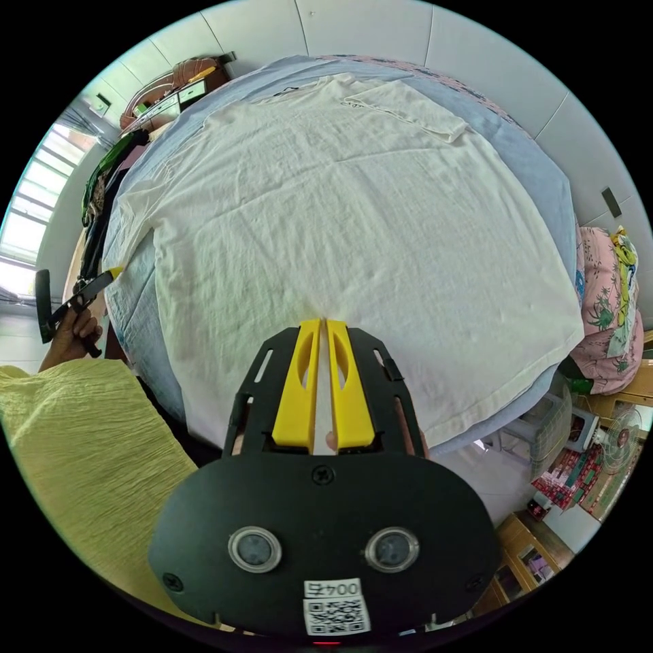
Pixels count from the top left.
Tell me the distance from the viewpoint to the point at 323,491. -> Approx. 4.1 cm.
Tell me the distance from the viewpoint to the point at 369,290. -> Approx. 18.9 cm.
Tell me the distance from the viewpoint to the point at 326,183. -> Approx. 19.7 cm.
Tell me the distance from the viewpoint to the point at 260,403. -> Approx. 7.0 cm.
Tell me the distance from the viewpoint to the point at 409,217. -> Approx. 18.3 cm.
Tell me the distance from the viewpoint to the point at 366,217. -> Approx. 19.0 cm.
